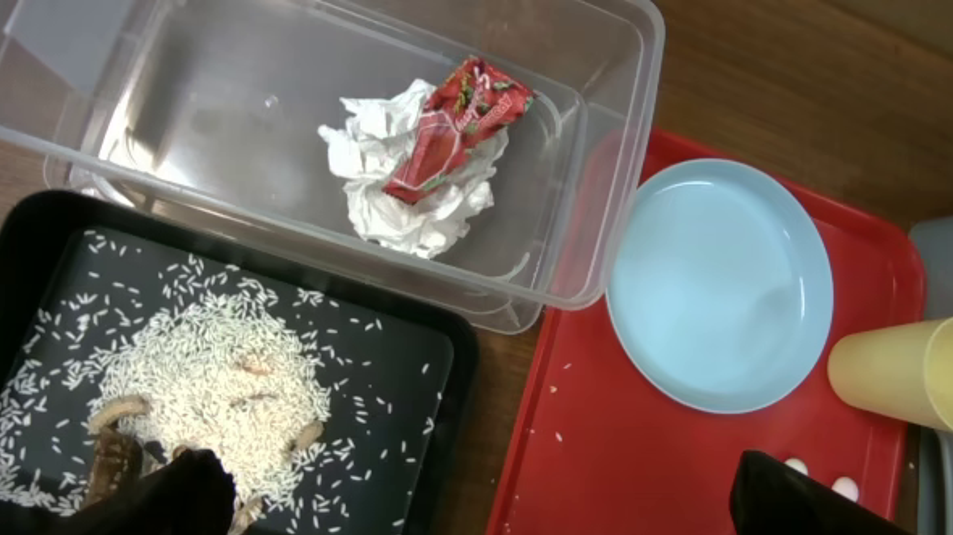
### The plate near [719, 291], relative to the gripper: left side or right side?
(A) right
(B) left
A

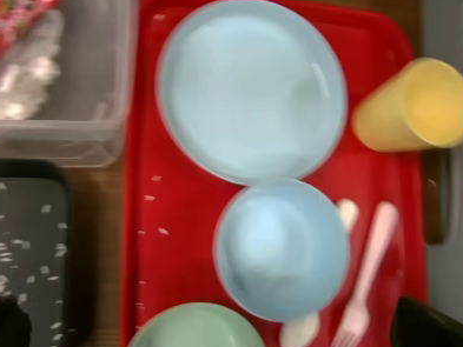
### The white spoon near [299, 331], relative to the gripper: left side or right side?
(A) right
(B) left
A

